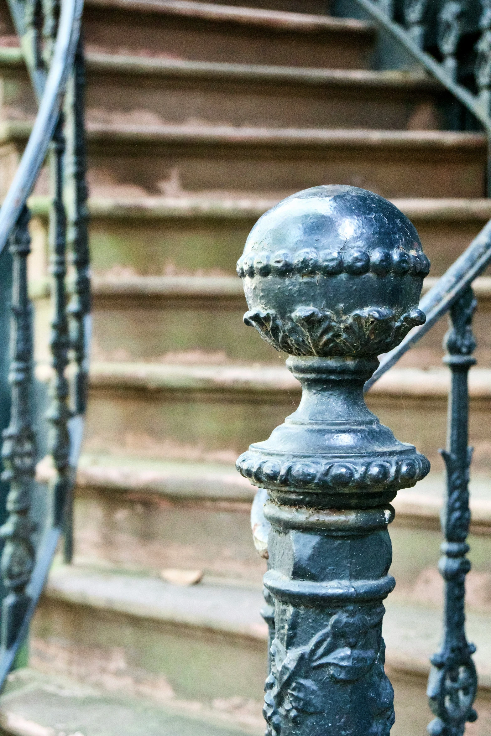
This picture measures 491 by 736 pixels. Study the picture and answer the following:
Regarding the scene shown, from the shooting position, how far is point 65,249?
2121 millimetres

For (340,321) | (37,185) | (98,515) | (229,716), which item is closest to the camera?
(340,321)

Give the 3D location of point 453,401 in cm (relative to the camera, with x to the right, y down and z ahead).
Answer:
(40, 7, 154)

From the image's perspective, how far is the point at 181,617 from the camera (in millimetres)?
1808

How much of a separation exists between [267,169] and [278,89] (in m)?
0.42

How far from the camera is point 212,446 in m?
2.19

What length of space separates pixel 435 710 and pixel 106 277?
5.08 ft

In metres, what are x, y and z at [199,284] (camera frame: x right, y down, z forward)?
(-0.13, -0.24, 2.27)

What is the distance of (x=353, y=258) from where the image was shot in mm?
741

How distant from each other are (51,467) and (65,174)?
2.74 feet

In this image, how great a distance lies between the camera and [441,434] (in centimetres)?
203

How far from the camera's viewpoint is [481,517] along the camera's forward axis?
5.73ft

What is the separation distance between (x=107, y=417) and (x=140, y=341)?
0.25 metres

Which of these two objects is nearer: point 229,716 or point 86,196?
point 229,716

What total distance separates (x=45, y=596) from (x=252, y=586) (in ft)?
1.72

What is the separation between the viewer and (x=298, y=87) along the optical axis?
2.88m

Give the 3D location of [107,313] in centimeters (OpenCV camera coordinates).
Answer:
(-40, -16, 234)

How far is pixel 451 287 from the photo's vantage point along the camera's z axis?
1.50m

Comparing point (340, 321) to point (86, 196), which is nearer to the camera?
point (340, 321)

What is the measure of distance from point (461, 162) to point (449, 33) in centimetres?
58

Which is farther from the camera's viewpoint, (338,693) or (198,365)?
(198,365)

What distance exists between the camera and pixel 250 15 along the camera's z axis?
3.03 meters

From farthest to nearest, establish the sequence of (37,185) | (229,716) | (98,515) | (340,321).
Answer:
(37,185) → (98,515) → (229,716) → (340,321)
